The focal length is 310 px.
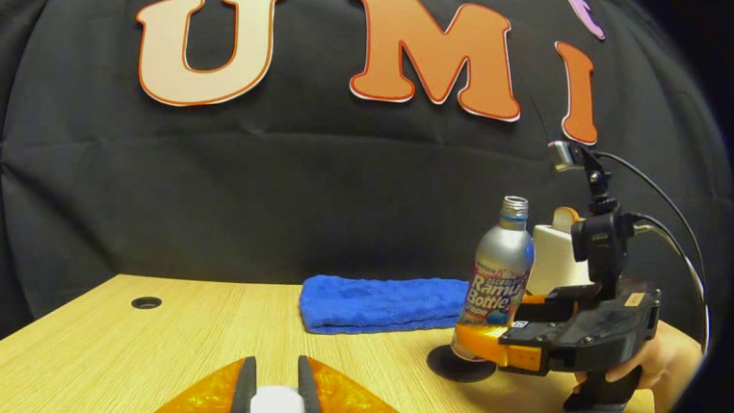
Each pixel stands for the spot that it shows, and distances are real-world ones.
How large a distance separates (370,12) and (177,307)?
71.8cm

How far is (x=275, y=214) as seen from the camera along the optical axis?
55.4 centimetres

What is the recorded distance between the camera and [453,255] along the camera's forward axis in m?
0.638

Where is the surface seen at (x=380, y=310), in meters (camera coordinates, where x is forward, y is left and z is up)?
(0.460, -0.029, -0.181)

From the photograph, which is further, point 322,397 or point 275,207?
point 275,207

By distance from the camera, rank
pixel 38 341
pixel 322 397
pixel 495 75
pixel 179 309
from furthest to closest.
pixel 495 75, pixel 179 309, pixel 38 341, pixel 322 397

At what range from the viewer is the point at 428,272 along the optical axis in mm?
637

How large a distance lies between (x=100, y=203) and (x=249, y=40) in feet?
1.581

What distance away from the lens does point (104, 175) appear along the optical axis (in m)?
0.446

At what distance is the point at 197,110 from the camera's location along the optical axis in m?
0.481

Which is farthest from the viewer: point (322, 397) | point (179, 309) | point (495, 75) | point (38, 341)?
point (495, 75)

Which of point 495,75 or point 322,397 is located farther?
point 495,75

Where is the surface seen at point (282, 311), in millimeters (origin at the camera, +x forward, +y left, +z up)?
(483, 137, -204)

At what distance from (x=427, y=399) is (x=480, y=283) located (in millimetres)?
148

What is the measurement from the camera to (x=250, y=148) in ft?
1.696

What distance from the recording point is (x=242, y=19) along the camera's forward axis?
46.1cm

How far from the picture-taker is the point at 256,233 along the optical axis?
21.91 inches

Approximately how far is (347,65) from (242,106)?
20.9cm

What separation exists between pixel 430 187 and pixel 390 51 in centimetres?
29.7

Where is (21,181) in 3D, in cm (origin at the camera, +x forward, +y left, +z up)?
(33.3, 69.7, 9.1)

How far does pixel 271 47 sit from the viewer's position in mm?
482

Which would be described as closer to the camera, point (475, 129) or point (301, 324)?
point (301, 324)

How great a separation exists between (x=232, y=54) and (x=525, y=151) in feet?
2.060
